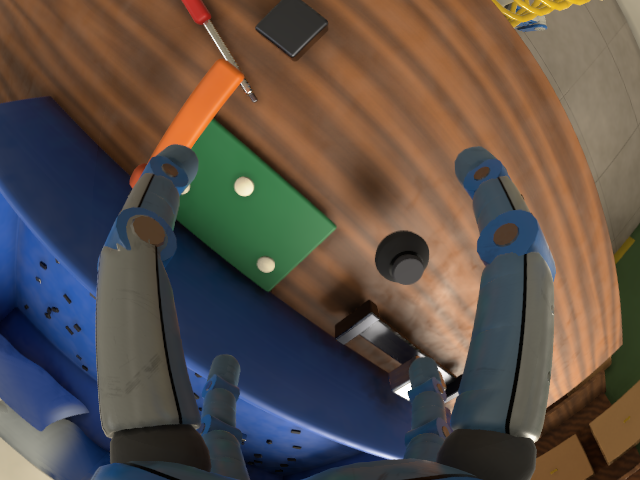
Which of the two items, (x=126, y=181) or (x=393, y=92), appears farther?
(x=126, y=181)

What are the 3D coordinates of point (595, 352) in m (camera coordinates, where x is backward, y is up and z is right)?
(-0.477, -0.295, 0.722)

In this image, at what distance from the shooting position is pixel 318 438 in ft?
1.843

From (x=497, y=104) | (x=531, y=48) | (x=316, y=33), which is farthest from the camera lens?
(x=531, y=48)

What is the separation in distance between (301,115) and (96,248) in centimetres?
24.9

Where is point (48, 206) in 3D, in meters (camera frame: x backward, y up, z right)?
(-0.193, 0.032, -0.262)

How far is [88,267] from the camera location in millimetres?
200

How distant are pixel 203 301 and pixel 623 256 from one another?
2.158 m

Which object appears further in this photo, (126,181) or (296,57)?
(126,181)

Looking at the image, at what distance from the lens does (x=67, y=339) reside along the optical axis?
472 mm

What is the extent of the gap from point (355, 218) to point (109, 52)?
39.1 centimetres

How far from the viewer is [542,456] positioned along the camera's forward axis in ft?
2.395

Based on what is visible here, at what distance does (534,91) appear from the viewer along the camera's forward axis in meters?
0.259

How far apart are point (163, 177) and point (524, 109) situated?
0.383 m

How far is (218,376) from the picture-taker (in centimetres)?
14.3

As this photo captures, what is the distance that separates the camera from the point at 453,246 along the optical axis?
0.356 m

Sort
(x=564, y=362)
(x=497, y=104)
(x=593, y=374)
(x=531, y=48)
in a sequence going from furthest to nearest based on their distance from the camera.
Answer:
(x=593, y=374), (x=531, y=48), (x=564, y=362), (x=497, y=104)

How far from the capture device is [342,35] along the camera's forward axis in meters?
0.253

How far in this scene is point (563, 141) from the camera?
0.282 metres

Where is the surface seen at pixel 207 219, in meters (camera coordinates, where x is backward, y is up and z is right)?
(-0.330, 0.024, -0.134)

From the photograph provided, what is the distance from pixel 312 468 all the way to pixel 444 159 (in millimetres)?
847

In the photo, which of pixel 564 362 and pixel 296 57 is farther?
pixel 564 362

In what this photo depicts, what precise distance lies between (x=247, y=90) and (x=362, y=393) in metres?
0.409
